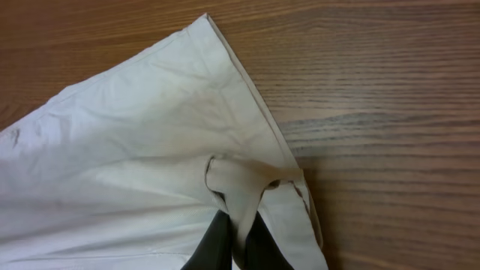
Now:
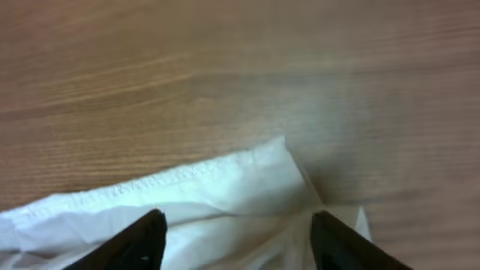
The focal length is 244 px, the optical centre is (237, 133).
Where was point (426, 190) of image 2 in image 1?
out of view
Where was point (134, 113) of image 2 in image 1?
[252, 38]
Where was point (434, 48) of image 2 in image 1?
out of view
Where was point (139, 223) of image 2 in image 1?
on the gripper
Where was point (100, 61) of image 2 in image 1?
out of view
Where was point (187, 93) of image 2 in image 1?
[305, 23]
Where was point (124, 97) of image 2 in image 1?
[244, 25]
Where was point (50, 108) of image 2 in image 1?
[174, 31]
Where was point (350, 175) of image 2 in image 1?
[456, 100]
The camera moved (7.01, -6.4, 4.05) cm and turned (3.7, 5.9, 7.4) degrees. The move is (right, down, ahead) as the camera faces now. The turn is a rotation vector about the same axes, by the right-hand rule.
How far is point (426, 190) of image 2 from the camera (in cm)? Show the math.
In image 1: out of view, so can't triangulate
Estimated depth ≈ 15.9 cm
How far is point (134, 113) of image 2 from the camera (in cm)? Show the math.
In image 1: (252, 38)
Lens distortion: small
With the camera's turn undone = (252, 38) rotated by (-3.7, -5.9, -7.4) degrees = (216, 56)
Parallax in x = 216 - 134 = 82 px
Pixels from centre = 216 - 237 = -21 px
Depth = (focal length × move right - pixels from centre × move ahead) / parallax = (244 × 7.01 - (-21) × 4.05) / 82 = (1710.44 - (-85.05)) / 82 = 1795.49 / 82 = 21.9 cm
